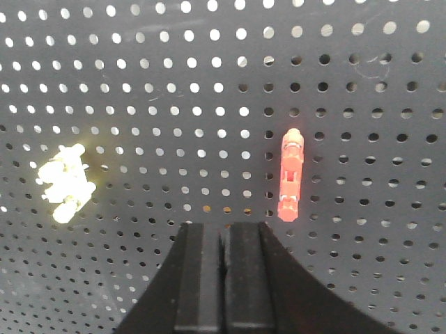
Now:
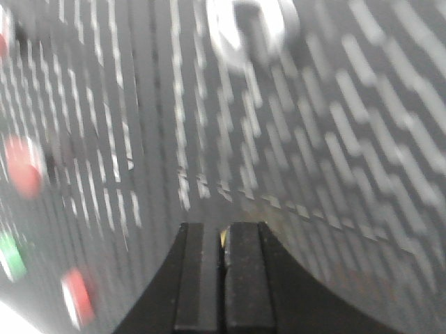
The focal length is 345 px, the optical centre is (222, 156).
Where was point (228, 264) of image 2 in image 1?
on the gripper
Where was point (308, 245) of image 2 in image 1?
[149, 153]
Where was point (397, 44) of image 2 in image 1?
out of view
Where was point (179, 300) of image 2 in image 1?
on the gripper
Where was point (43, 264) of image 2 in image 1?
out of view
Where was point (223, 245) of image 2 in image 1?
on the gripper
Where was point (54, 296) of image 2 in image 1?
out of view
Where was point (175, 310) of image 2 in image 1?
on the gripper
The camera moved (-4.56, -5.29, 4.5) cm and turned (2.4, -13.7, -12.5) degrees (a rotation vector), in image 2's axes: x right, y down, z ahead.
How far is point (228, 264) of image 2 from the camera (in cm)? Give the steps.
In image 1: it moves with the camera, so can't triangulate
Depth by eye ≈ 8.8 cm
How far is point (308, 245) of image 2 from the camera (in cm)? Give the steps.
In image 1: (149, 153)
Lens distortion: small
Corrected for the turn = (149, 153) rotated by (-2.4, 13.7, 12.5) degrees = (233, 161)
Parallax in y = 161 - 245 = -84 px
Pixels from centre = 161 - 156 = 5 px
Depth = (focal length × move down - pixels from centre × move ahead) / parallax = (345 × (-5.29) - 5 × 4.5) / (-84) = (-1825.05 - 22.5) / (-84) = -1847.55 / (-84) = 22.0 cm
